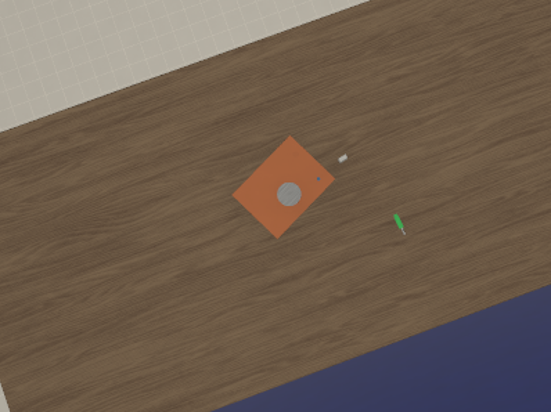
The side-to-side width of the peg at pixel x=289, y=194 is 4.5 centimetres.
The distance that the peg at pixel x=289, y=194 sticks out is 0.9 centimetres.
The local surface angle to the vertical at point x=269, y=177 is 90 degrees.
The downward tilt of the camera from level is 85 degrees.
